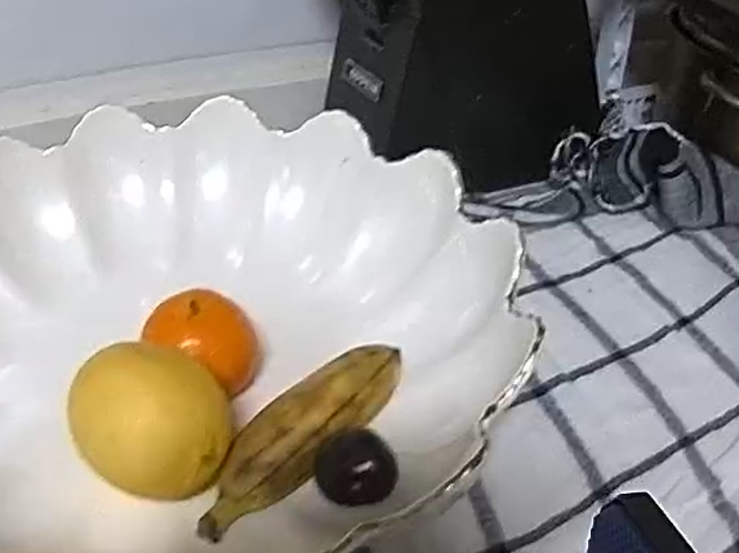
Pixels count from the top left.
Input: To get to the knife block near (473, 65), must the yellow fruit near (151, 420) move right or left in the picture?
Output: Right
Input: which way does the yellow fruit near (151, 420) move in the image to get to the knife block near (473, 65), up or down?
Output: Up
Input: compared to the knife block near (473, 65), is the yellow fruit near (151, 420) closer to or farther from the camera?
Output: Closer
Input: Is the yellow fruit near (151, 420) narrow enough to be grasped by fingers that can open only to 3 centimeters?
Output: No
